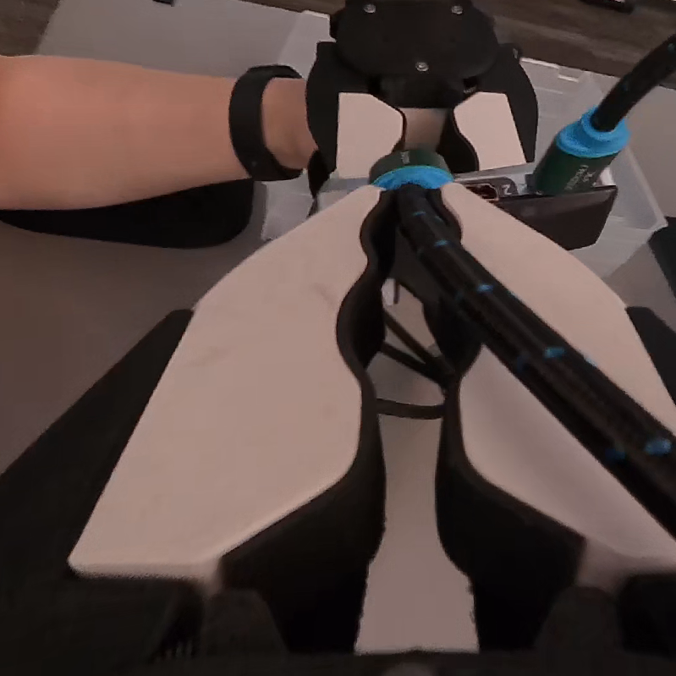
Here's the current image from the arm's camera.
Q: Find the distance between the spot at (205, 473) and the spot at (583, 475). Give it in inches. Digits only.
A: 1.6
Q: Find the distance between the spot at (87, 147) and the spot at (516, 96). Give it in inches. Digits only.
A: 10.2
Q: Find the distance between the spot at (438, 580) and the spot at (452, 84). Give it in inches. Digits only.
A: 10.8
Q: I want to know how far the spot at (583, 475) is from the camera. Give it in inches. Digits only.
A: 2.9
